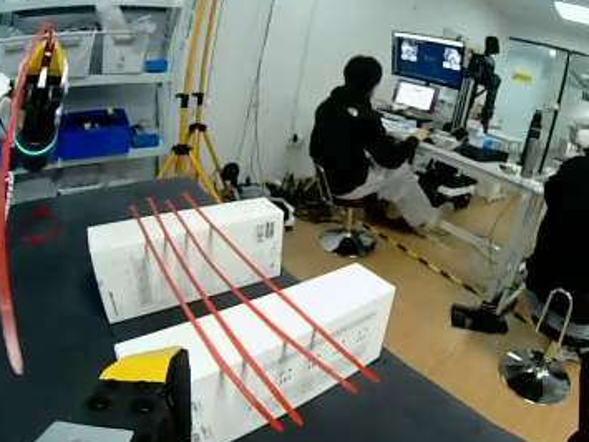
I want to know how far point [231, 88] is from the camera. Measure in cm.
254.6 centimetres or so.
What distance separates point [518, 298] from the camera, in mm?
It's 1772 millimetres away.
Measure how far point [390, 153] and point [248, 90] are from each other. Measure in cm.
Looks like 139.6 centimetres.
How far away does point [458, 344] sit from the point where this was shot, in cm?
Roughly 145.8 centimetres.
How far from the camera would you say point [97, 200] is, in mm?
That's 728 millimetres.
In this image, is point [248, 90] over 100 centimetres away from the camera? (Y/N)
Y
